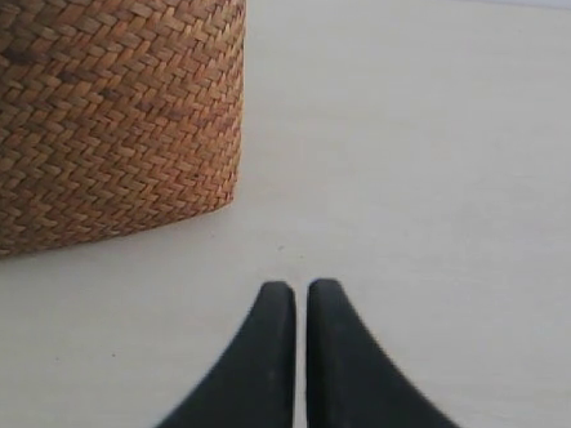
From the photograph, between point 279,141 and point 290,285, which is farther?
point 279,141

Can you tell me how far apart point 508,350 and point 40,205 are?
23.7 cm

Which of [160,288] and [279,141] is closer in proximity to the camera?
[160,288]

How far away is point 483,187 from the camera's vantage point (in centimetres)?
41.1

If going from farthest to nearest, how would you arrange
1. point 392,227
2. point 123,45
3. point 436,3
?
1. point 436,3
2. point 392,227
3. point 123,45

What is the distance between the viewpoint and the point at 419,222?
383 millimetres

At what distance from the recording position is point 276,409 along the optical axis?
0.077m

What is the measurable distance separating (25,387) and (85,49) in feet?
0.487

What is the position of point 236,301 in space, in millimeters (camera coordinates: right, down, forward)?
(-25, 44, 332)

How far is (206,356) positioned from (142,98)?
123mm

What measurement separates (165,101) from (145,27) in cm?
4.2

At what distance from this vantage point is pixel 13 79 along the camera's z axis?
0.253 m

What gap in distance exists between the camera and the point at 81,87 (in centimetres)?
26.7

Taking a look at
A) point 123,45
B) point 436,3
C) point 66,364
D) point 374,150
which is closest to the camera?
point 123,45

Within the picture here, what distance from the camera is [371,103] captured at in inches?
18.76

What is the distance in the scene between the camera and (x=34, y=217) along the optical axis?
1.029 ft

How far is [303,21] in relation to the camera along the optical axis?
22.59 inches

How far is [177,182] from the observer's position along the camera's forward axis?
0.334 m

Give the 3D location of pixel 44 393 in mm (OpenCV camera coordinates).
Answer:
(-104, 77, 289)

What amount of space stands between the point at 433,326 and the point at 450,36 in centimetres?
33.5

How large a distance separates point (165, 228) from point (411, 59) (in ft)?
0.916

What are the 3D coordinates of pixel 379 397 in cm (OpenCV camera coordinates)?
(1.2, 2.2, 8.0)

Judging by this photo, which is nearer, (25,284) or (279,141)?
(25,284)
